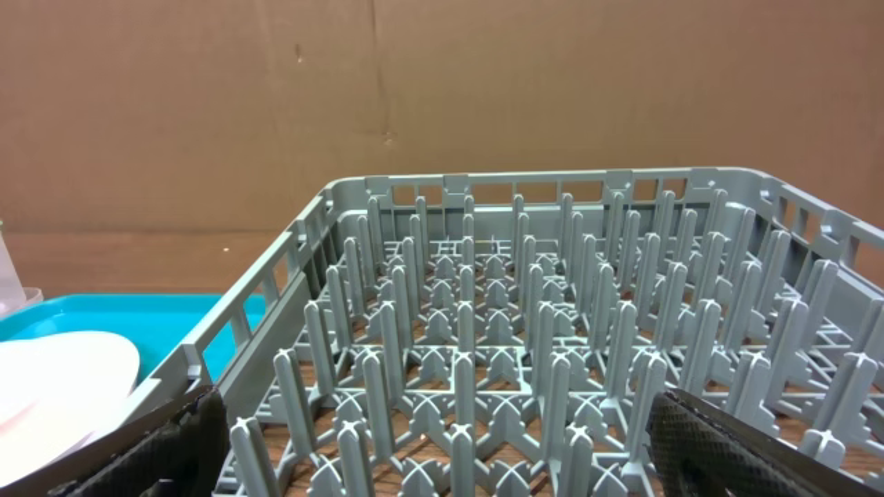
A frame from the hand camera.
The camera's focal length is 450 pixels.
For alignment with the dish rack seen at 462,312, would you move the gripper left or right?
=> right
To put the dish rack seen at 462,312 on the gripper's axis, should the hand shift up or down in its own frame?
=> down
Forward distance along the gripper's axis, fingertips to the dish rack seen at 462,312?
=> 7.0 in
